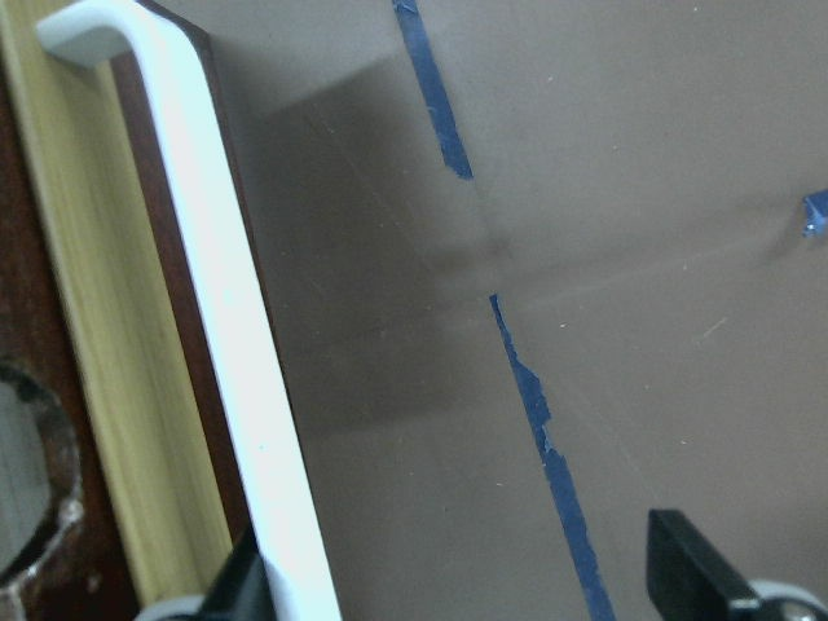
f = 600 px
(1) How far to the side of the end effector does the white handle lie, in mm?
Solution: left: 97
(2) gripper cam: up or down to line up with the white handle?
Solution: up
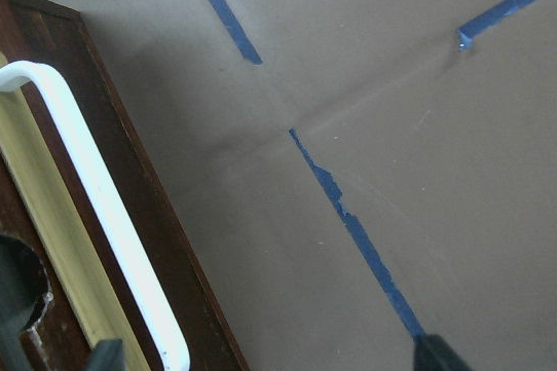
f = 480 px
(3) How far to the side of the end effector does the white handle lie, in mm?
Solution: left: 45
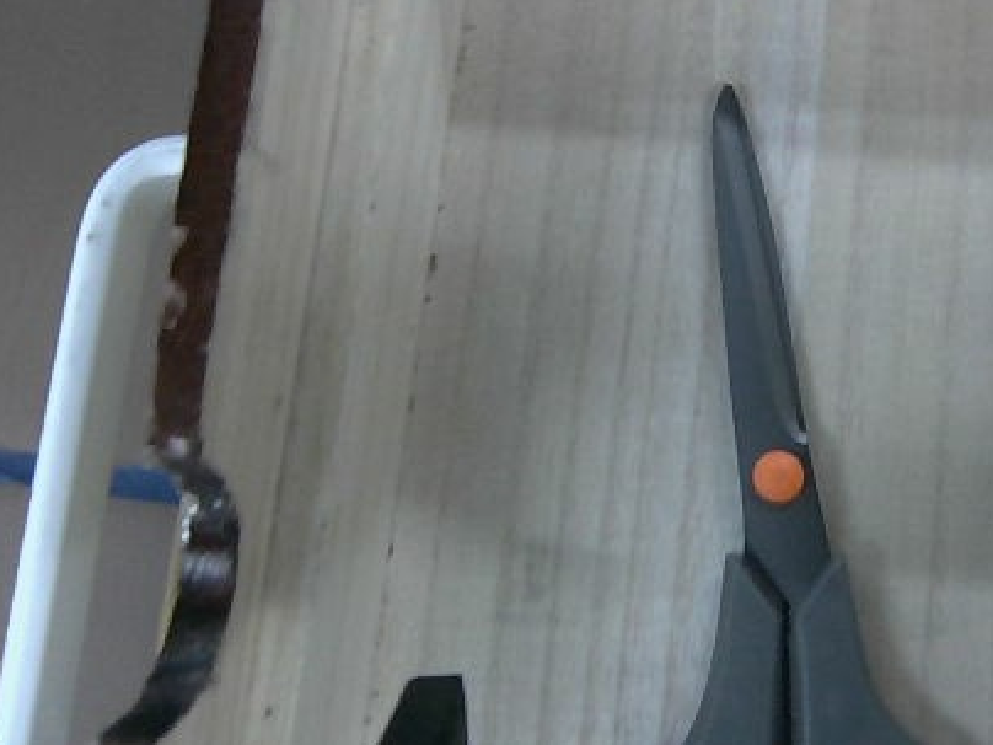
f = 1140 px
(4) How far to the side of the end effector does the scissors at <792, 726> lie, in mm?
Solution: right: 15
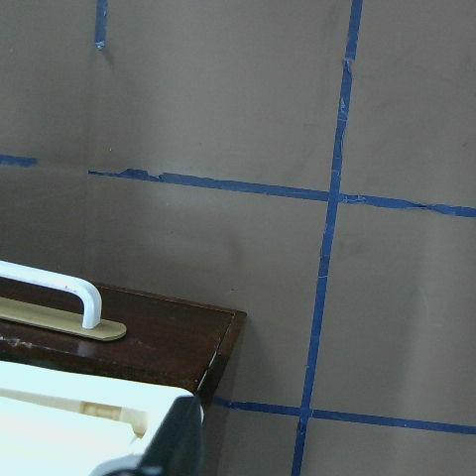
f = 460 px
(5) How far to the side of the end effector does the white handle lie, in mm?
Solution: left: 185
